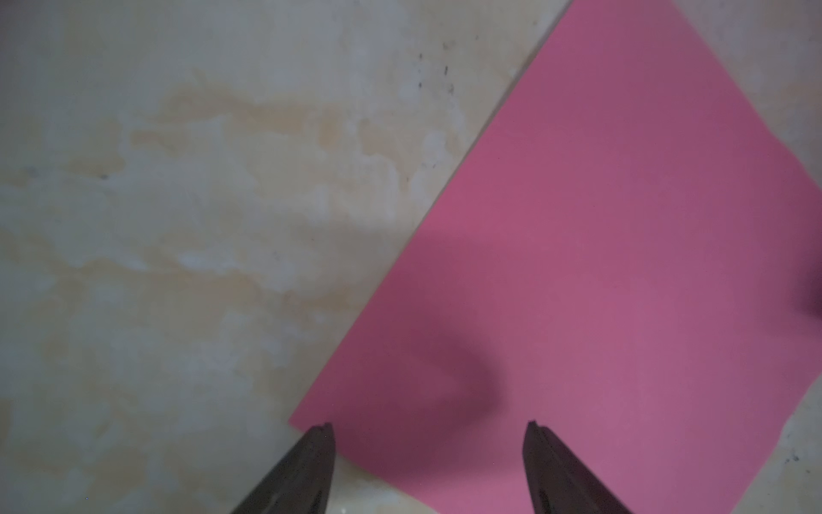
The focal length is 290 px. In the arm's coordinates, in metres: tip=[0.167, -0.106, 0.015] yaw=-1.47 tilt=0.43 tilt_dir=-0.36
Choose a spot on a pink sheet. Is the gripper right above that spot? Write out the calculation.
Pink sheet: pixel (597, 295)
Going straight down, the gripper lands at: (415, 421)
Offset right in the image ≈ 0.070 m
Offset up in the image ≈ 0.038 m
Image right, in the arm's axes = (cos(yaw), sin(yaw)) = (cos(-1.47), sin(-1.47)) = (0.101, -0.995)
Image up, in the arm's axes = (-sin(yaw), cos(yaw)) = (0.995, 0.101)
Move = offset right × image right + offset up × image up = 0.070 × (0.101, -0.995) + 0.038 × (0.995, 0.101) = (0.045, -0.066) m
Target = tip + move = (0.167, -0.106) + (0.045, -0.066) = (0.212, -0.172) m
Distance to move = √(0.045² + (-0.066)²) = 0.080 m
Lined up (within 0.02 m)? 0.080 ≥ 0.02, so no
